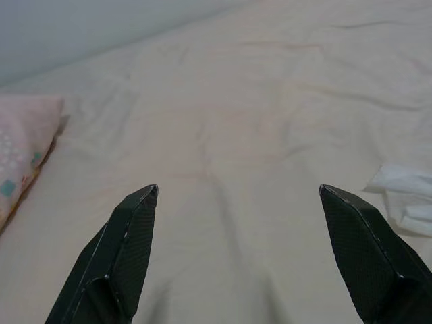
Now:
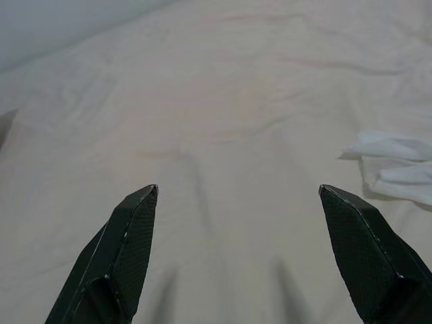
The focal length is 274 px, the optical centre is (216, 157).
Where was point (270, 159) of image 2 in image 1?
[294, 187]
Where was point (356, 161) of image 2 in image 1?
[380, 195]
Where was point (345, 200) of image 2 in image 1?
on the gripper
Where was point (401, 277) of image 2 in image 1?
on the gripper
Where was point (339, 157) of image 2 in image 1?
[363, 189]
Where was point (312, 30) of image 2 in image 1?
[330, 61]
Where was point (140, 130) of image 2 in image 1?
[162, 148]
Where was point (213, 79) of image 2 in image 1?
[234, 103]
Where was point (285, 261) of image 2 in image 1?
[313, 291]
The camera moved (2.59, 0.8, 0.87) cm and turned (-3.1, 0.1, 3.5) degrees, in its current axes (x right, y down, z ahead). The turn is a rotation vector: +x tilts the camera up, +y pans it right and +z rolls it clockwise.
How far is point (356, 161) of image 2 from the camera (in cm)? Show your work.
Same point in image 1: (380, 195)
Lens distortion: small
Without the rotation = (380, 195) rotated by (3.1, -0.1, -3.5) degrees = (380, 170)
Parallax in x = 380 − 356 = 24 px
Pixels from centre = 380 − 216 = 164 px
Depth = (focal length × move right − pixels from centre × move ahead) / parallax = (274 × 2.59 − 164 × 0.87) / 24 = (709.66 − 142.68) / 24 = 566.98 / 24 = 23.6 cm
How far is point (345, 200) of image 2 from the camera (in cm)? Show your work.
Same point in image 1: it moves with the camera, so can't triangulate
Estimated depth ≈ 9.1 cm
